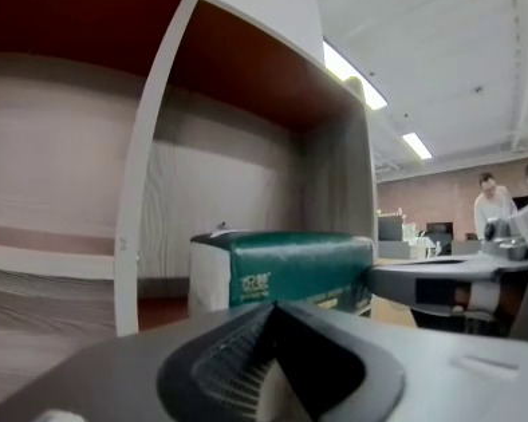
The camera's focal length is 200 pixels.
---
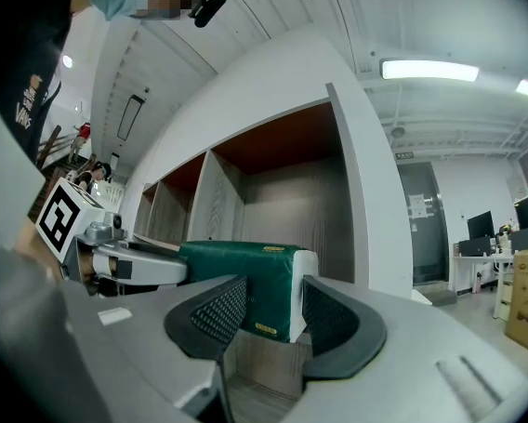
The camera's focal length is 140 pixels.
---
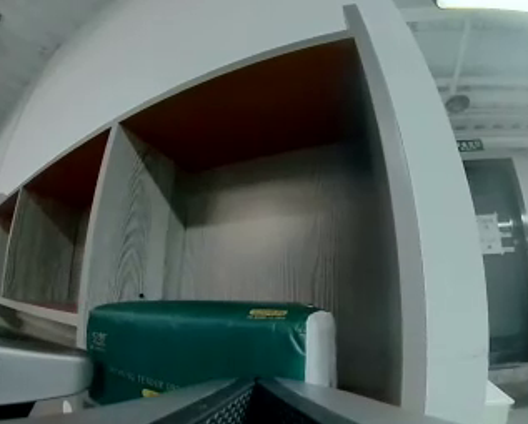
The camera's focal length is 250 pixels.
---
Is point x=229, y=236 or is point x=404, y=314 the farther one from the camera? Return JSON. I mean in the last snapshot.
{"result": "point x=229, y=236"}
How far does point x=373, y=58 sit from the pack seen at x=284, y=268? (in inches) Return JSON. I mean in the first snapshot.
{"result_in": 96.6}
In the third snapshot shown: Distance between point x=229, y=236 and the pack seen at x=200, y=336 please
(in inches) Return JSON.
{"result_in": 7.9}
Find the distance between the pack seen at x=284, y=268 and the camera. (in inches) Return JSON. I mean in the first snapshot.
{"result_in": 4.8}
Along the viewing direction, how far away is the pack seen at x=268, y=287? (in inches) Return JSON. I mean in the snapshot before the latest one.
{"result_in": 4.1}
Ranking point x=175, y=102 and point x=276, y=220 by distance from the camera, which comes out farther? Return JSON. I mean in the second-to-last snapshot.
{"result": "point x=175, y=102"}
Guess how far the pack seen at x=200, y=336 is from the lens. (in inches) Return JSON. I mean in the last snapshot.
{"result_in": 4.4}
